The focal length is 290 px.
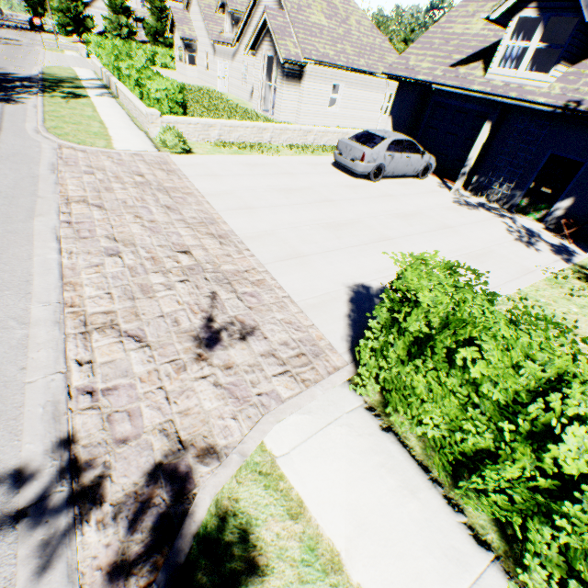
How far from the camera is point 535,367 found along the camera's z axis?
2246 mm

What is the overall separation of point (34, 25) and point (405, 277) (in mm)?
79845

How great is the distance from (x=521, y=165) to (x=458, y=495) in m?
12.6

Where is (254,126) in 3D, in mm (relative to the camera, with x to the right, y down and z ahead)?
(-1771, -7432, 13031)

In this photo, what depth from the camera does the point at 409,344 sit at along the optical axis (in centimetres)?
324

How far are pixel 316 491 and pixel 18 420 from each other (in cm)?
305

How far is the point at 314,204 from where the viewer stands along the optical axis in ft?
29.0

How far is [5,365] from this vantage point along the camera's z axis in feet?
11.1

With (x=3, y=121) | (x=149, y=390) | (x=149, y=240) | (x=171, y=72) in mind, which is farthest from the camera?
(x=171, y=72)

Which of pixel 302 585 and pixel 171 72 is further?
pixel 171 72

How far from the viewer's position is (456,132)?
13.9 m

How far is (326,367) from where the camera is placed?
412cm

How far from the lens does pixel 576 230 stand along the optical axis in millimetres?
10180

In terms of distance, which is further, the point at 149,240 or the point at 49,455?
the point at 149,240

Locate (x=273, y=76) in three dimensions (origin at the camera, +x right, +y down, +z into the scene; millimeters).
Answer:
(-1314, -13811, 18688)

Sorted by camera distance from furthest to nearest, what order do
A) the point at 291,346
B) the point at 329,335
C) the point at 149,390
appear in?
the point at 329,335
the point at 291,346
the point at 149,390

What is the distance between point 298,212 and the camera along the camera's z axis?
8.16 metres

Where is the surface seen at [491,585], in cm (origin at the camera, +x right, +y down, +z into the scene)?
(168, 247, 249)

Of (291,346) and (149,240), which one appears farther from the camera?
(149,240)

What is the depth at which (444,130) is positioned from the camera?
14.3m

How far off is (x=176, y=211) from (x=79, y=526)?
6.08m

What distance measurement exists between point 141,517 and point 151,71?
763 inches

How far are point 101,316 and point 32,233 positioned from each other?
2838 mm
